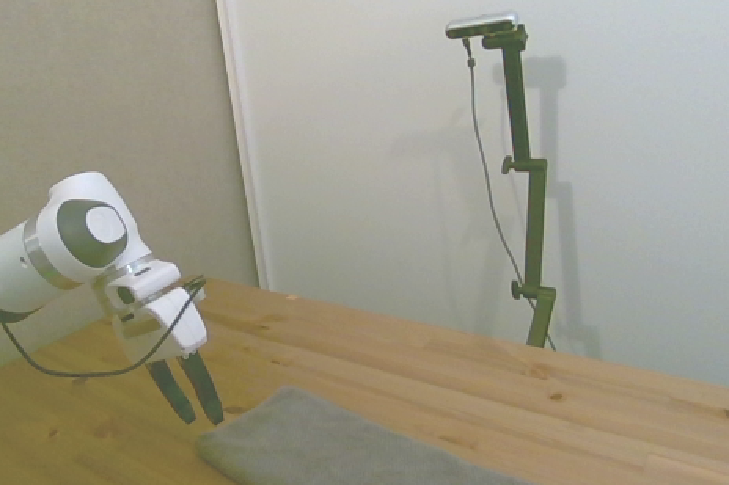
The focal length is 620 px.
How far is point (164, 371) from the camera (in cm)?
83.3
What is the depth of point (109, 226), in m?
0.71
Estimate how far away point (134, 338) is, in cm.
81.8
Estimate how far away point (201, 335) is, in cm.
72.5
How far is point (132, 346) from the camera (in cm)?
83.3
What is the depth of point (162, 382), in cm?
82.8
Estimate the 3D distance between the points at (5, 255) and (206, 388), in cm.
28.0
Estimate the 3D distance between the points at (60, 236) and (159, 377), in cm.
26.5
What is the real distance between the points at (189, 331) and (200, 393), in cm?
8.8
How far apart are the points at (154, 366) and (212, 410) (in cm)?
11.4
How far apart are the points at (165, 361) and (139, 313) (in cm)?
12.5
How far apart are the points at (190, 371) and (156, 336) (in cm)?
6.0
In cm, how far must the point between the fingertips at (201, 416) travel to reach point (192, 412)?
4.0
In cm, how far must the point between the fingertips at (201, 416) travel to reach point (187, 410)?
4.0
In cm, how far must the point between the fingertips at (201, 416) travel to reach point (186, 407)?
4.2
